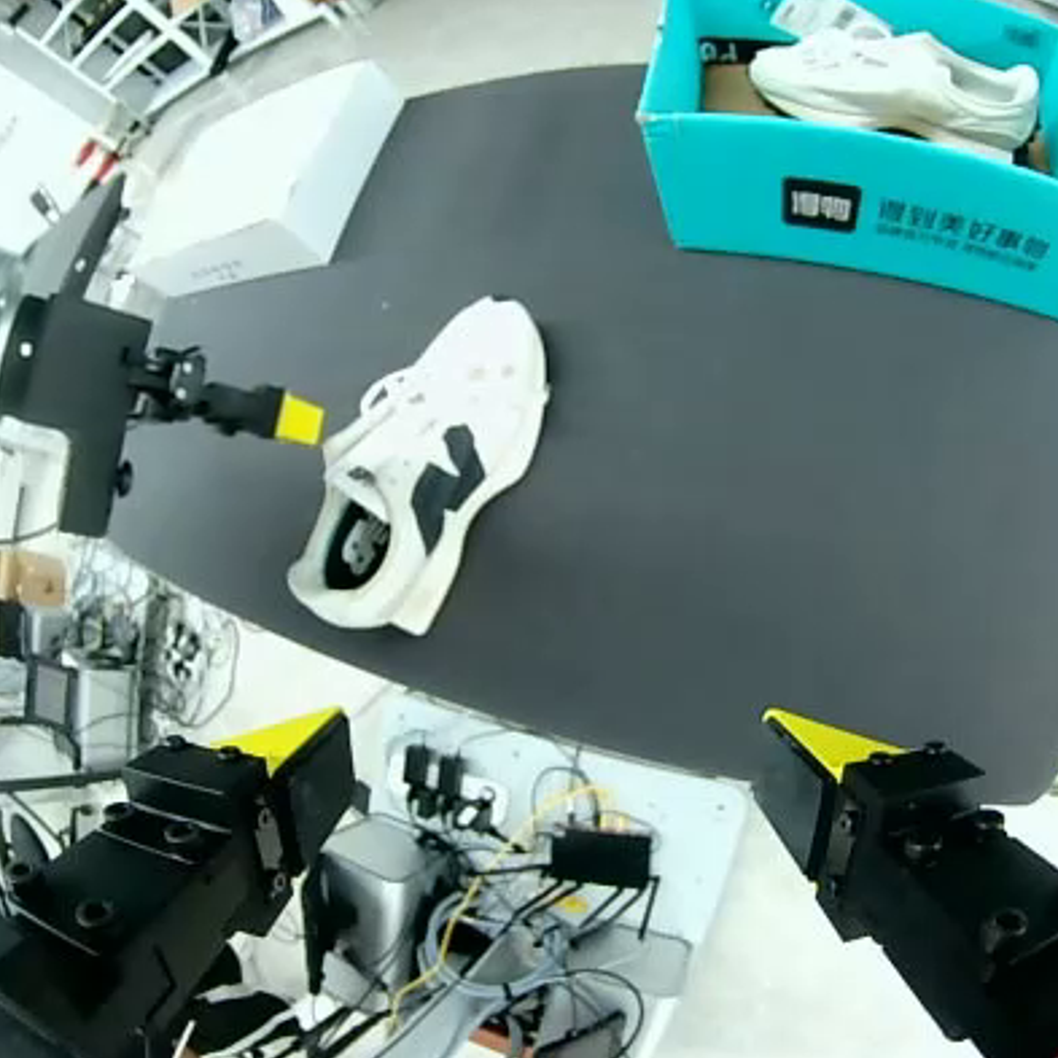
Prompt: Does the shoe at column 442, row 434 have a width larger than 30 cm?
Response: No

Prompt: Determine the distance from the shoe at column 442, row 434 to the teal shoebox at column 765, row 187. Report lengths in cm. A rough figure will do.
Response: 30 cm

